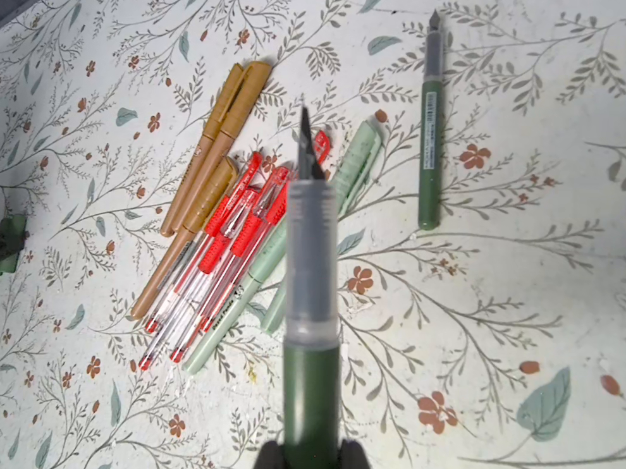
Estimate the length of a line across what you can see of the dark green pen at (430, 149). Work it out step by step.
Actual size ≈ 12.3 cm
Edge pixels: (428, 229), (434, 12)
Apparent size = √((434 − 428)² + (229 − 12)²) = 217 px
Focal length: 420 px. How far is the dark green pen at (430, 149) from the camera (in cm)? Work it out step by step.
Depth = focal length × actual size / apparent size = 420 × 12.3 / 217 = 23.8 cm
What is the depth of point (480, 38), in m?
0.244
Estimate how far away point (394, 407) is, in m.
0.225
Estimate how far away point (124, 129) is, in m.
0.400
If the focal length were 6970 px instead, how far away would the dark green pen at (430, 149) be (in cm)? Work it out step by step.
Depth = focal length × actual size / apparent size = 6970 × 12.3 / 217 = 395.1 cm
